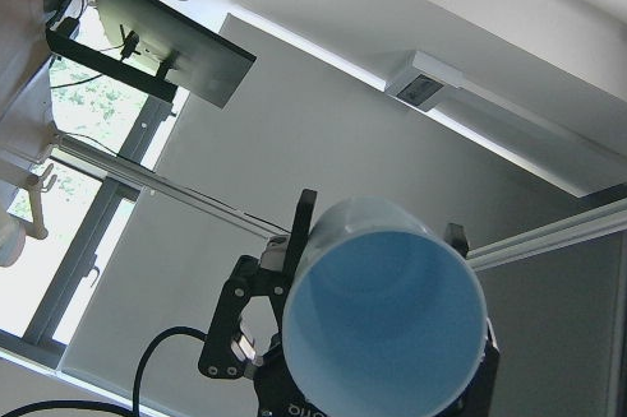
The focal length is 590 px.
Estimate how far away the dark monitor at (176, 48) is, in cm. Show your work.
Actual span ≈ 31.0 cm
Edge pixels: (96, 1), (237, 84)
Span in the image = √((237 − 96)² + (84 − 1)²) = 164 px
Distance = focal length × actual span ÷ span in the image = 590 × 31.0 ÷ 164 = 111.5 cm
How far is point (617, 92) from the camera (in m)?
2.45
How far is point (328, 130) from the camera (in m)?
2.84
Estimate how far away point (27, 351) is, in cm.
241.4
